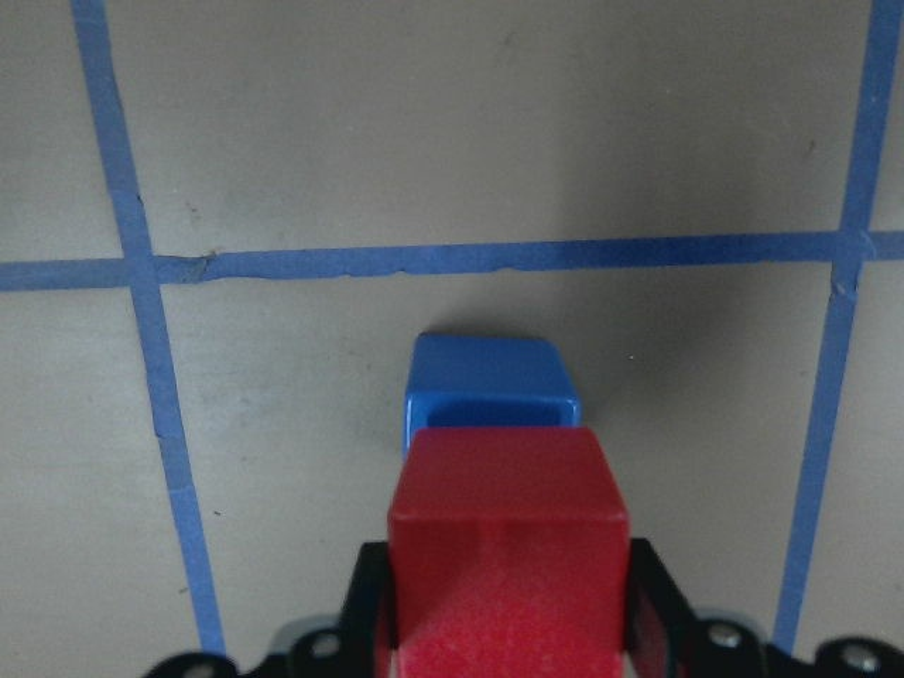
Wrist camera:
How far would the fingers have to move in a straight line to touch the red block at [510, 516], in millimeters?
approx. 29 millimeters
